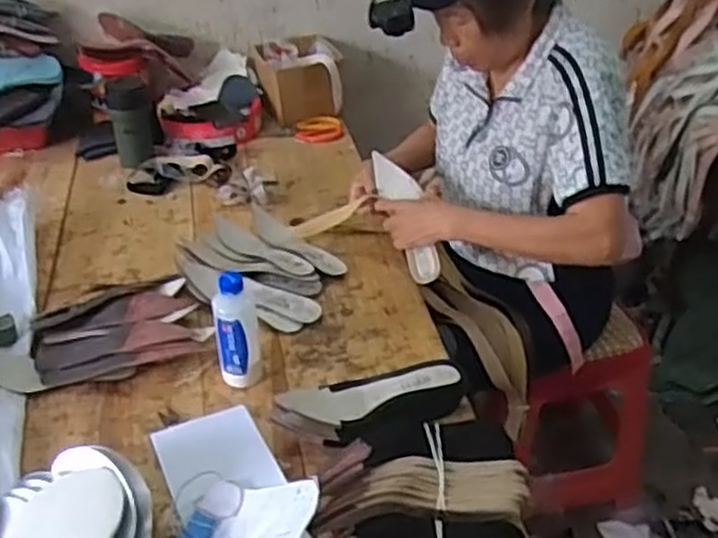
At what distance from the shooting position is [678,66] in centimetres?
174.1

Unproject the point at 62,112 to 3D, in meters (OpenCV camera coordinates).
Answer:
(-0.674, -0.356, 1.716)

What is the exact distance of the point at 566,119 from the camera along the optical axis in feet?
3.638

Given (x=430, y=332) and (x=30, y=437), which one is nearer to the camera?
(x=30, y=437)

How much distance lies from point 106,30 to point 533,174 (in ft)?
3.608

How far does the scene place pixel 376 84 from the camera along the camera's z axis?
1.925 meters

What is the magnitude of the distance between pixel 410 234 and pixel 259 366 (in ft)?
1.058

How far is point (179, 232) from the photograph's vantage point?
1409 millimetres

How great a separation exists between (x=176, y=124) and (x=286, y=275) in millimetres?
614

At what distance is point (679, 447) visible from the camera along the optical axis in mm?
1867

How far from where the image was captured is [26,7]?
5.453ft

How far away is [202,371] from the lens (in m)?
1.098

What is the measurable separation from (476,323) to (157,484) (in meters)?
0.597

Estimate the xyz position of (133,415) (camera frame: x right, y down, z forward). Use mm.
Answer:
(-308, 200, 1036)

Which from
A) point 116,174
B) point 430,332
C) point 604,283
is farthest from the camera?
point 116,174

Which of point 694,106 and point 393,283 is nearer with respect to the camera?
point 393,283

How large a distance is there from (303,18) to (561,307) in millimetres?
1009

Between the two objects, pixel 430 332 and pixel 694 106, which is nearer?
pixel 430 332

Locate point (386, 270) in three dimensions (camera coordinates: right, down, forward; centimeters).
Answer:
(4.6, 0.3, 128.6)

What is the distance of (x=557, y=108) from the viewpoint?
44.02 inches

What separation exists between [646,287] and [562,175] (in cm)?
124.9

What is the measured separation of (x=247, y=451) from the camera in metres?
0.948

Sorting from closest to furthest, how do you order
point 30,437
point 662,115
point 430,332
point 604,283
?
point 30,437
point 430,332
point 604,283
point 662,115
